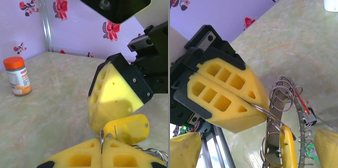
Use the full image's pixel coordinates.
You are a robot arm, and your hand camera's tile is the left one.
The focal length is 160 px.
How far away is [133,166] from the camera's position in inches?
2.64

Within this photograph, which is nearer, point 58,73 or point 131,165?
point 131,165

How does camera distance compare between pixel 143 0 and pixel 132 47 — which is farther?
pixel 132 47

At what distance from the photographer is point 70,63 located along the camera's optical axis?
70.6 centimetres

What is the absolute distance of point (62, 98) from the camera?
0.466m

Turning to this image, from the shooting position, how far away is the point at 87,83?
0.533 m

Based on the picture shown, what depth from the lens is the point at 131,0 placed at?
0.347 feet

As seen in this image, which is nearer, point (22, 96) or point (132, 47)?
point (132, 47)

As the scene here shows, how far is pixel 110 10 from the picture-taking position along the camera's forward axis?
4.67 inches

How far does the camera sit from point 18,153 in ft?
1.013

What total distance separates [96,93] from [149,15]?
7.8 cm

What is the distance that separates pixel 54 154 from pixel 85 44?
0.609m

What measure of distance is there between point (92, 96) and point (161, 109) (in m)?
0.316

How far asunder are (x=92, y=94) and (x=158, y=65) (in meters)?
0.067

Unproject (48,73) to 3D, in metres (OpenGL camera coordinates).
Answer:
(-0.137, 0.039, -0.618)

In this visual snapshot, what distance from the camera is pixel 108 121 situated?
5.32 inches

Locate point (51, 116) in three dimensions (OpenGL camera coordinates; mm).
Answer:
(-80, -82, -396)
